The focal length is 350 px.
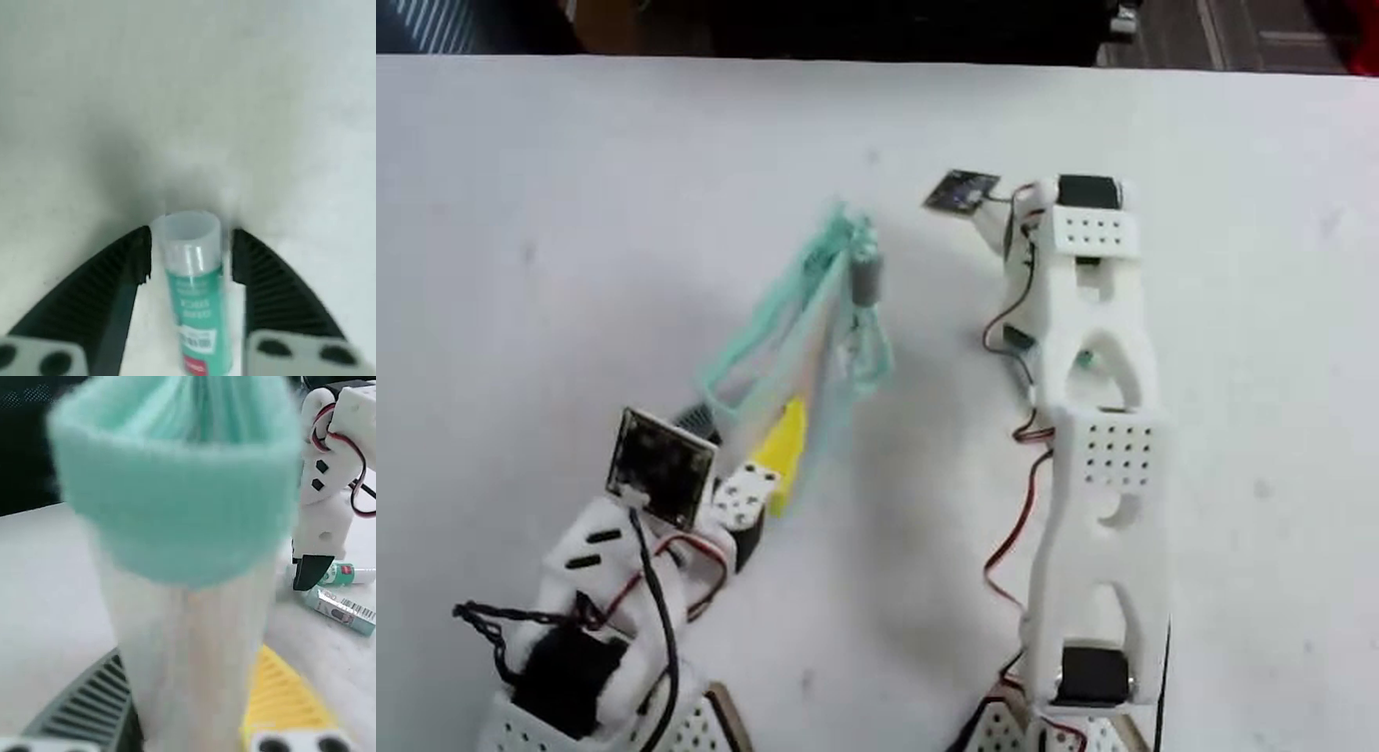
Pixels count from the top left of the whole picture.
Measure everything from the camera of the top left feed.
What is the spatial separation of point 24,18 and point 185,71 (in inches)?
2.11

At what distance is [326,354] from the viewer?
0.08 metres

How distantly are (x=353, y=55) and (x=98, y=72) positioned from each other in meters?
0.08

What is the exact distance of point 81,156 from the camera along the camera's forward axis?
0.423 feet

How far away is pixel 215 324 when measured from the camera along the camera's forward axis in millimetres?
140

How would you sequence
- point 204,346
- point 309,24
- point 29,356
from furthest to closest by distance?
point 204,346, point 309,24, point 29,356

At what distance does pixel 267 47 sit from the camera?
11.5 cm

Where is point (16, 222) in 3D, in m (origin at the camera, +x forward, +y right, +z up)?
(0.140, -0.069, -0.014)

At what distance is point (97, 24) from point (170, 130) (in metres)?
0.04

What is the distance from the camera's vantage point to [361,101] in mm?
122

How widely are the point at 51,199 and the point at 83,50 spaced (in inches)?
2.25

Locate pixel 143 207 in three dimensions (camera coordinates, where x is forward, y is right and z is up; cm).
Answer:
(13.8, -1.8, -0.8)

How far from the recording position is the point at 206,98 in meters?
0.12

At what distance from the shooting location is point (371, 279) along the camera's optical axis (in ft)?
0.50

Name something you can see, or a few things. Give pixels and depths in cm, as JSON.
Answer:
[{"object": "teal glue stick", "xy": [193, 301], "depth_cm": 13.4}]

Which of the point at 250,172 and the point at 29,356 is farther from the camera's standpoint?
the point at 250,172

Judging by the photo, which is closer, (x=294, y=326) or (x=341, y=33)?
(x=294, y=326)

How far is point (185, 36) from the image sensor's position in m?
0.11
